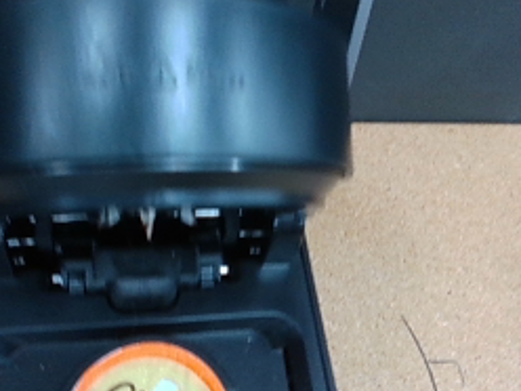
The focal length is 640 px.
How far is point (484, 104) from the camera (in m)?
0.61
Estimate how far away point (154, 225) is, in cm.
19.3
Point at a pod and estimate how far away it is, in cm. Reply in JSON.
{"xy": [146, 383], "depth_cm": 18.9}
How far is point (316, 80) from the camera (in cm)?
13.7
